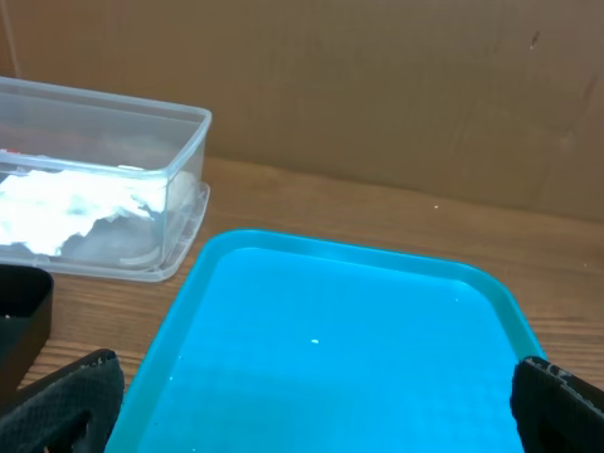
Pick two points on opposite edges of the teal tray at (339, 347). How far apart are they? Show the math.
Physical size ≈ 30.3 cm
Opposite edges: (154, 341), (536, 341)
Apparent size = 536 − 154 = 382 px
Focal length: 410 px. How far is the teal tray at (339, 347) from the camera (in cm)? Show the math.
Distance from the camera = focal length × physical size / apparent size = 410 × 30.3 / 382 = 32.5 cm
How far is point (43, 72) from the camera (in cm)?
54.6
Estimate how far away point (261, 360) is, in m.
0.30
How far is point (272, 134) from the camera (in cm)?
57.9
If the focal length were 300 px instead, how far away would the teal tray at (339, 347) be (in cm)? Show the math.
Distance from the camera = focal length × physical size / apparent size = 300 × 30.3 / 382 = 23.8 cm
